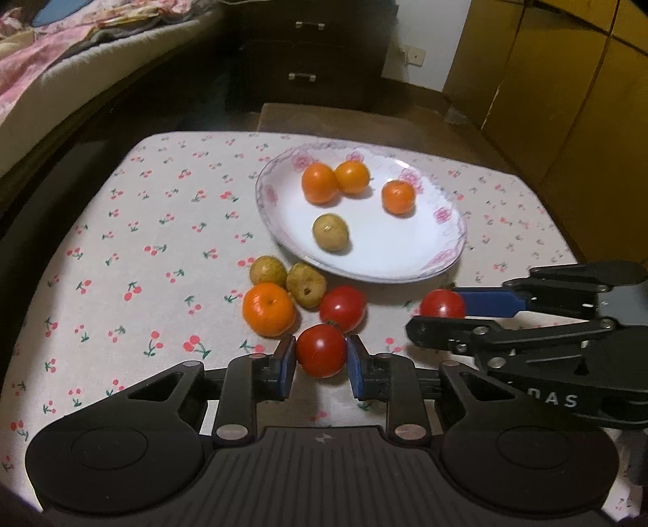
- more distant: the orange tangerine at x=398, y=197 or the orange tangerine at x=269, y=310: The orange tangerine at x=398, y=197.
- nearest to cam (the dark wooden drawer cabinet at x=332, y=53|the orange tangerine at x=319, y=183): The orange tangerine.
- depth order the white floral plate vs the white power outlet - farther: The white power outlet.
